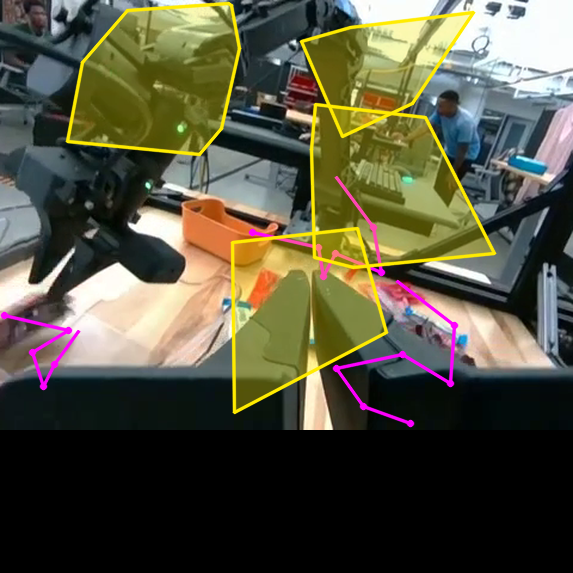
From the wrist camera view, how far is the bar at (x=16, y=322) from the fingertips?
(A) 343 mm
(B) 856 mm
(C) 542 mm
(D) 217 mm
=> (A) 343 mm
